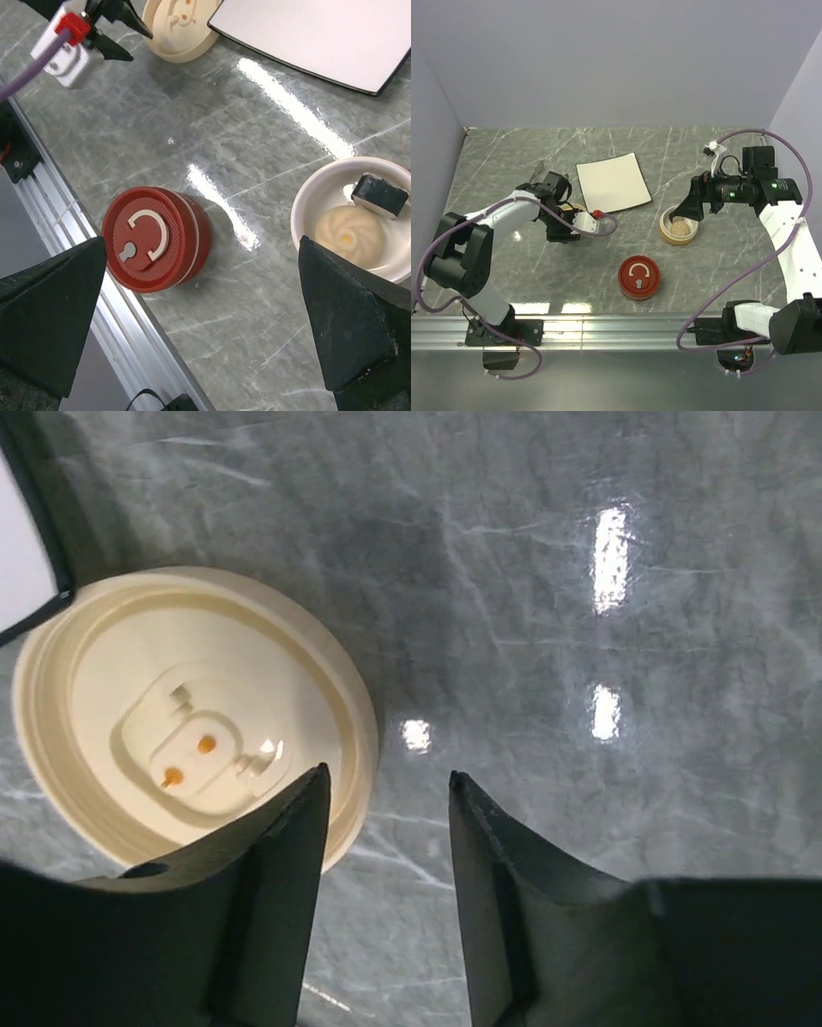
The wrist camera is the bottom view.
(1) How far away does the cream round plastic lid near (x=193, y=718) sit from the point where this was shot? Reply in plain English.
Solution: About 169 mm from the camera.
(2) Tell me the distance from the viewpoint to the surface at (x=765, y=915). Reply in plain English.
Solution: The surface at (x=765, y=915) sits about 32 mm away.
(3) Could you estimate how far the surface at (x=606, y=798) is from the camera? Reply in plain English.
Solution: 175 mm, roughly.
(4) Camera distance of the surface at (x=337, y=477)? Reply in plain English.
Solution: Looks like 139 mm.
(5) Does the surface at (x=573, y=755) appear deeper in the image than the surface at (x=206, y=444)?
Solution: Yes.
(6) Of the two, the surface at (x=124, y=457) and the surface at (x=756, y=821), which one is farther back? Reply in plain English.
Solution: The surface at (x=756, y=821).
